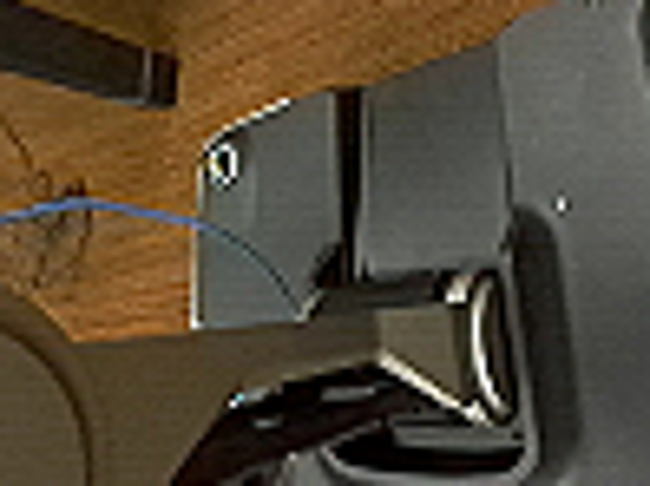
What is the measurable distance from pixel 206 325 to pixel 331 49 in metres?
0.407

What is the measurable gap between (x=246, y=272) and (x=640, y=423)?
445 mm

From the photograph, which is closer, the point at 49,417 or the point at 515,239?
the point at 49,417

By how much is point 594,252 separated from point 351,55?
1.531 ft

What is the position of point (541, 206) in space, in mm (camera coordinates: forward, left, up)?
(478, -181, 30)

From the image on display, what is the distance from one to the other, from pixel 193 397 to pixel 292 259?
1.355 ft

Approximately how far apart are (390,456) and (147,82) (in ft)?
2.799

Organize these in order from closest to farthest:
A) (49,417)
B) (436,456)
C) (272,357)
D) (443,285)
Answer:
(49,417) < (272,357) < (443,285) < (436,456)

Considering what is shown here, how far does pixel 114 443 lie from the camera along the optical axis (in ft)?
0.719

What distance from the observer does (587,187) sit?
1.502 ft

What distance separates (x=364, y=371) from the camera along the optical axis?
1.334 ft

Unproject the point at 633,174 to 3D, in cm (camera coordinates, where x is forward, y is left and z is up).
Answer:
(43.8, -24.1, 5.4)

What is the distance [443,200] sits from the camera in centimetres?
58.5

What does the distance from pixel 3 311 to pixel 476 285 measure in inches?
12.51

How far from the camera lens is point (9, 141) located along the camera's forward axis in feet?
4.534

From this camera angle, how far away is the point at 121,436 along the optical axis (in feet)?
0.728

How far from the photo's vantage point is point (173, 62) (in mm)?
1149

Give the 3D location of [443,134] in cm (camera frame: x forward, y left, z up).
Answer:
(60.6, -12.4, 11.3)

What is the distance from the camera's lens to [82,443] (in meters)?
0.196

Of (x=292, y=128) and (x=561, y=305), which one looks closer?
(x=561, y=305)

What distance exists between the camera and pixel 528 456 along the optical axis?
0.438 metres

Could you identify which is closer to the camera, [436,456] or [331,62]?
[436,456]

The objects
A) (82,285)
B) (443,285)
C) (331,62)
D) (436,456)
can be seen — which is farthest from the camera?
(82,285)
